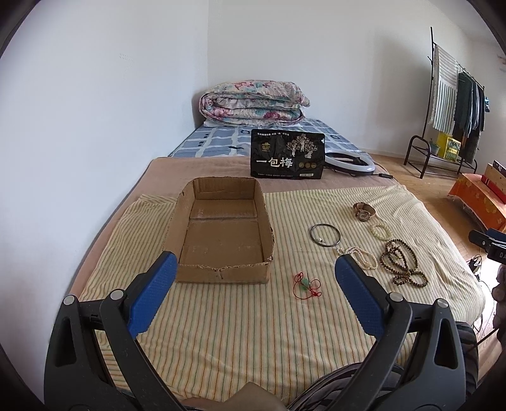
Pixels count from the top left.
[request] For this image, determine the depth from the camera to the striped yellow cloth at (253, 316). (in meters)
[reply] approximately 0.256m
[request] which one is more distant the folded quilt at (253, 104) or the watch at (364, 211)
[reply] the folded quilt
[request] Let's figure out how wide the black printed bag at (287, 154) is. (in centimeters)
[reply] approximately 15.2cm
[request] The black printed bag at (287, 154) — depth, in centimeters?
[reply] approximately 58.8cm
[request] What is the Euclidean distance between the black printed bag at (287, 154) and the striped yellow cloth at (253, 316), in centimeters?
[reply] approximately 46.9cm
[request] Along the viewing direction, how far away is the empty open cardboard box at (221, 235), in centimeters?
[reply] approximately 39.4cm
